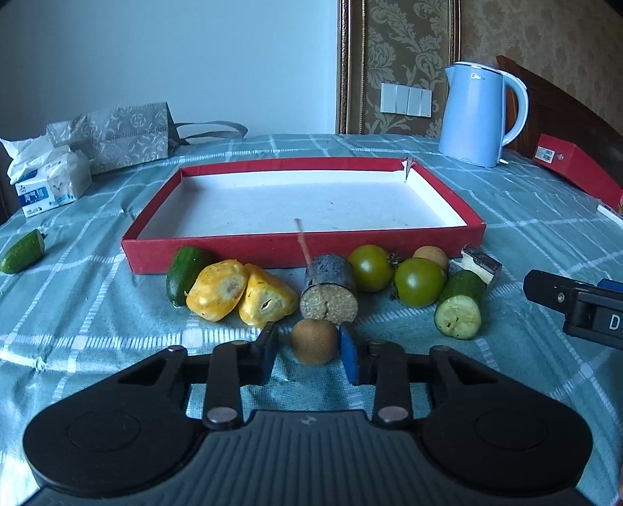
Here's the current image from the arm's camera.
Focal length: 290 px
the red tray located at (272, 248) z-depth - 21.2 cm
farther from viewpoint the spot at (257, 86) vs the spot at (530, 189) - The spot at (257, 86)
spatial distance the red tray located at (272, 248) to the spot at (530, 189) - 53.1 cm
